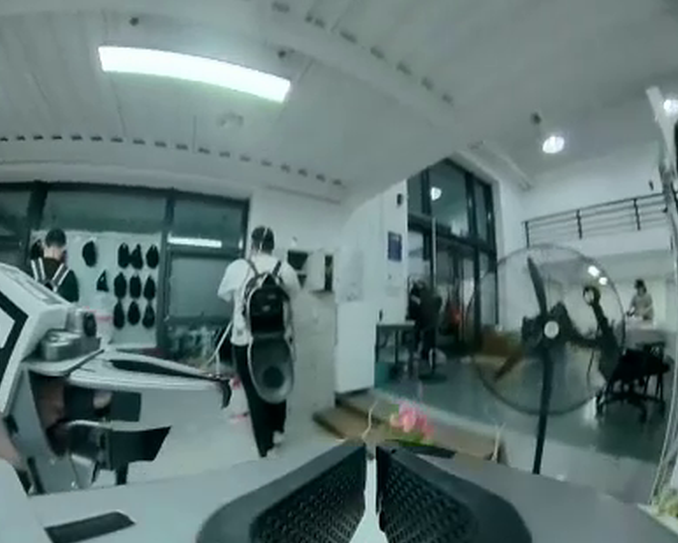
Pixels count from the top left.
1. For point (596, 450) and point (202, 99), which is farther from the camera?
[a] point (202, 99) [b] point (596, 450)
[a] point (202, 99)
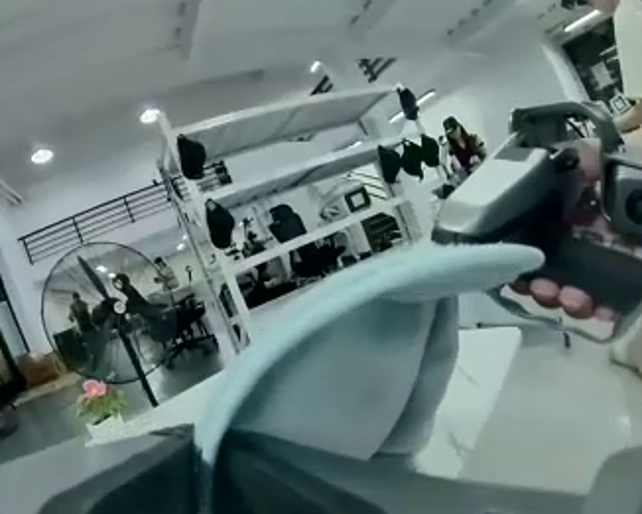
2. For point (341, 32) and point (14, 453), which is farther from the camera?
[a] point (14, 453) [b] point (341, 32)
[b] point (341, 32)
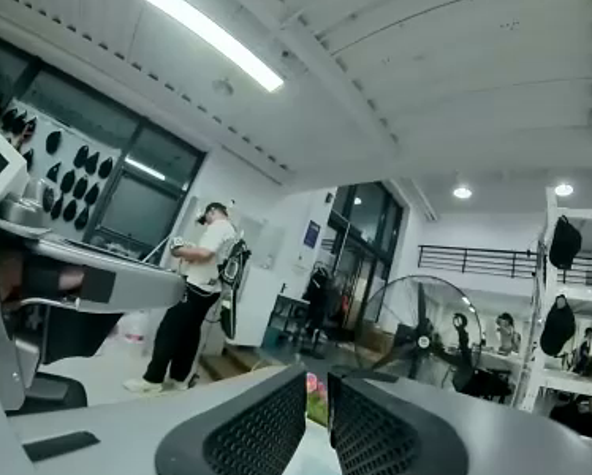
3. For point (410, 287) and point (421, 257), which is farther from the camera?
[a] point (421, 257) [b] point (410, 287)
[a] point (421, 257)
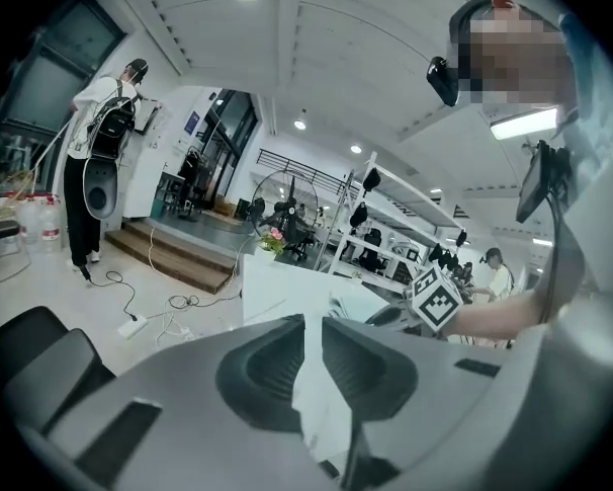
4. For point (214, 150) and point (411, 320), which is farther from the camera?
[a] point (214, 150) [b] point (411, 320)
[a] point (214, 150)
